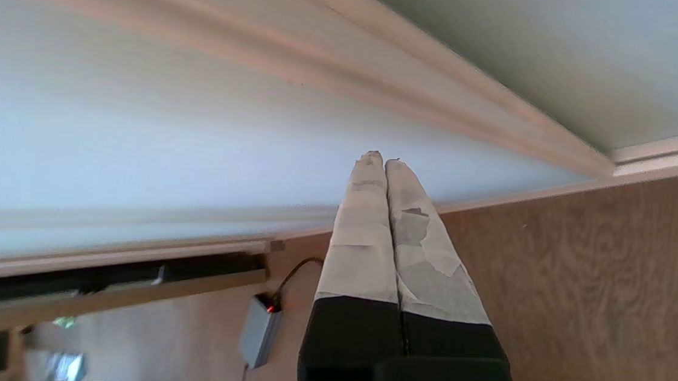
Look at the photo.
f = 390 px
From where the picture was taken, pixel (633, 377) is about 0.667 m away.
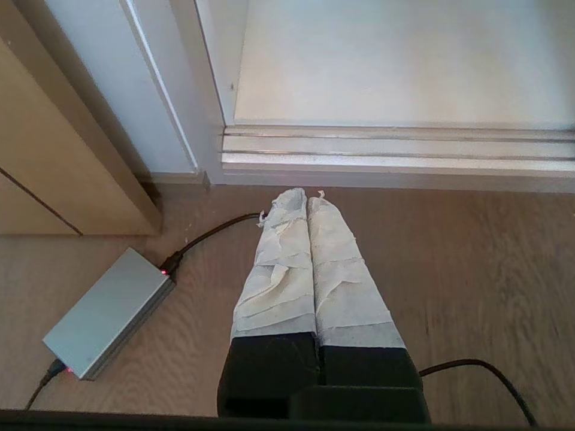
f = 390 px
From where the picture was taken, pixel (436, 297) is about 0.721 m away.
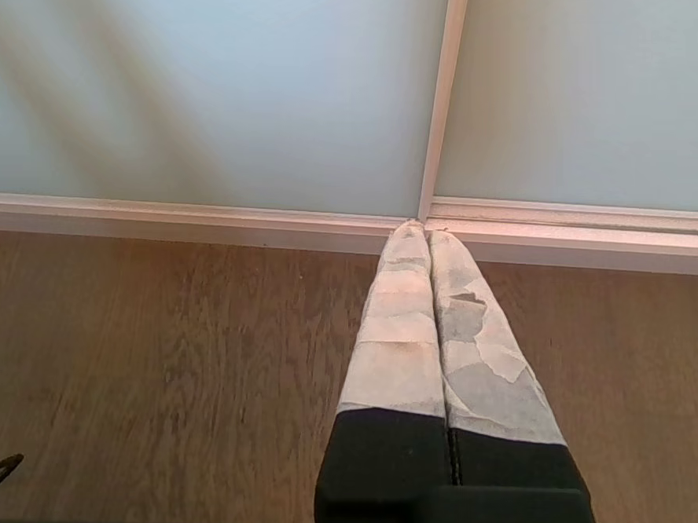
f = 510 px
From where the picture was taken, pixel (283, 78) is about 0.528 m away.
